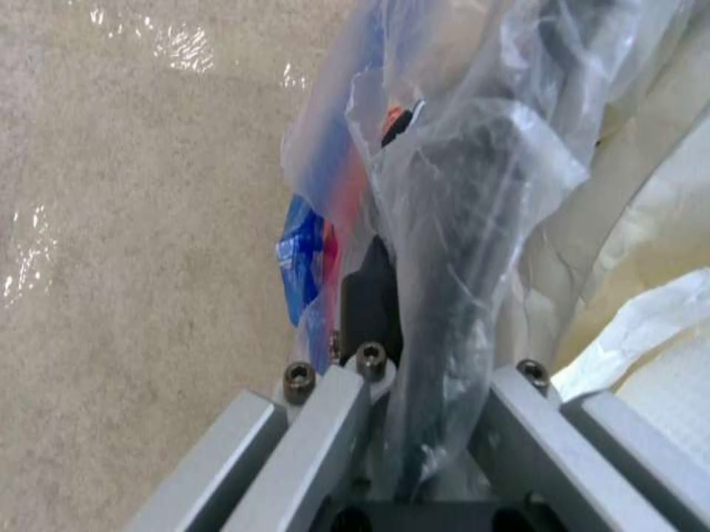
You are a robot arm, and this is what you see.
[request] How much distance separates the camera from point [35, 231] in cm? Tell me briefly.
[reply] 35.6 cm.
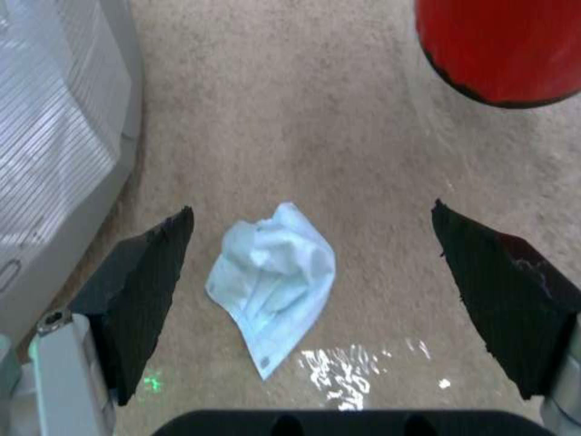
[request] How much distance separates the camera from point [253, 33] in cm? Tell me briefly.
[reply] 43.3 cm.
